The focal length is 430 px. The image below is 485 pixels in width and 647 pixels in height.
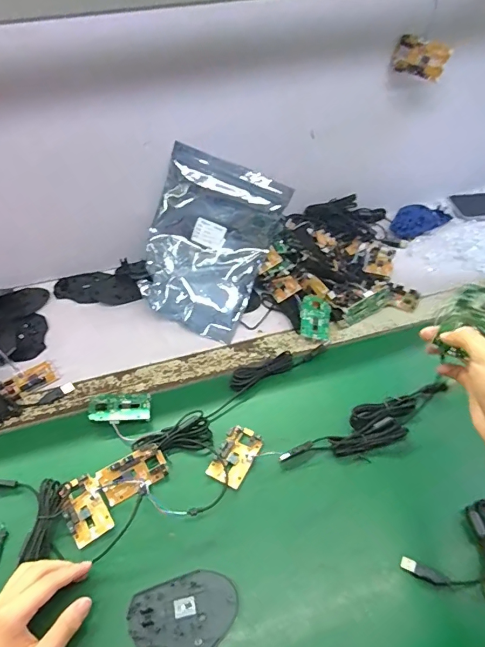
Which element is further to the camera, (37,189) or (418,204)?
(418,204)

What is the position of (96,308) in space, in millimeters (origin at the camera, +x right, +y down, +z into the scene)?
(-247, -25, 727)

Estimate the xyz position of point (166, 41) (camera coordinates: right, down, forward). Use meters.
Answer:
(-0.099, -0.363, 0.578)

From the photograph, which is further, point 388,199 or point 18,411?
point 388,199

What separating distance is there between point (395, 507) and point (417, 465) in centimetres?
6.3

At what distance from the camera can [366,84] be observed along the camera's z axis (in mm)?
702

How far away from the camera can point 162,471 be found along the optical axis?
0.523 metres

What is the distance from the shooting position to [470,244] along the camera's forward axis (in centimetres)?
84.9

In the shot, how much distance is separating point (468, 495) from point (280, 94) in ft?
2.003

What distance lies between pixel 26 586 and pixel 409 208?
35.06 inches

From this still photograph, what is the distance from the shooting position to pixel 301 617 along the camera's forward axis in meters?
0.419

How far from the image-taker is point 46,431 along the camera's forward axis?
1.843ft

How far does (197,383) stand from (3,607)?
0.334 metres

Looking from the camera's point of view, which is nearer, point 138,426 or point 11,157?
point 138,426

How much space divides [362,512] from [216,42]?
0.629 metres

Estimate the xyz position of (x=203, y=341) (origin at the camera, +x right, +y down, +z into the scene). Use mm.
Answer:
(-61, 29, 665)

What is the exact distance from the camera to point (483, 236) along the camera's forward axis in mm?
863

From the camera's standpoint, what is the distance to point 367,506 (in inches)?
19.88

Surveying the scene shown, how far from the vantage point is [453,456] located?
53.4cm

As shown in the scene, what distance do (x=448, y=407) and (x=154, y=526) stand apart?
402 millimetres

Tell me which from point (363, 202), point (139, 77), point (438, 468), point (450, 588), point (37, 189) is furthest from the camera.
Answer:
point (363, 202)

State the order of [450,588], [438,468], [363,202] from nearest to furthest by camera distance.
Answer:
[450,588], [438,468], [363,202]

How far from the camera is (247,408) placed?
23.16 inches
